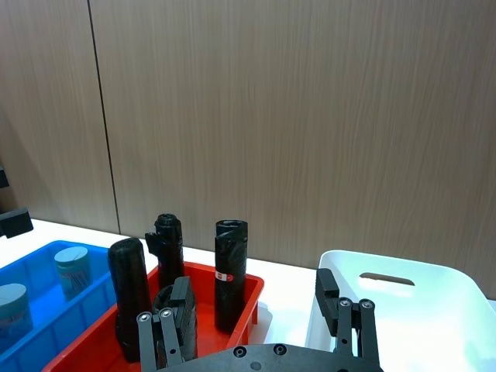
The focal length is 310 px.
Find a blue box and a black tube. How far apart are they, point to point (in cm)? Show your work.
Blue box: at (60, 319), depth ~ 38.8 cm
Black tube: at (126, 259), depth ~ 35.6 cm
Gap across the image ~ 13.0 cm
Depth gap = 38.8 - 35.6 = 3.2 cm
Distance = sqrt(gap across the image**2 + depth gap**2) = sqrt(13.0**2 + 3.2**2) = 13.4 cm
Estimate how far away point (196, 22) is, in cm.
54.3
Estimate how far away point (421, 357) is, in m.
0.411
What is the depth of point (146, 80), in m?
0.605
